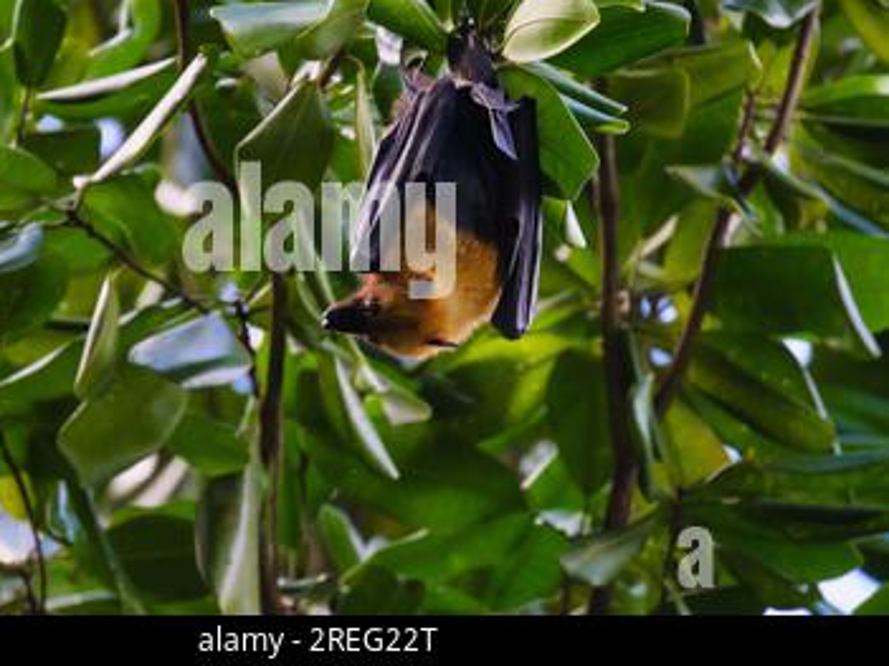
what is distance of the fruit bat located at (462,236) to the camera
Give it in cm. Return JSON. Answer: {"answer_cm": 209.1}
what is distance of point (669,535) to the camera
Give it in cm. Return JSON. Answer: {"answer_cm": 267.0}
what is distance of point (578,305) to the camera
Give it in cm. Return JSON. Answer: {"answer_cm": 282.0}
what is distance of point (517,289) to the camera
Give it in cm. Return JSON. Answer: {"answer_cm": 211.0}
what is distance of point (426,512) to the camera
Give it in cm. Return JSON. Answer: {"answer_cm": 277.6}
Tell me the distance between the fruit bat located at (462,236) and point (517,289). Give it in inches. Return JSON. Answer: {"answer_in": 2.2}
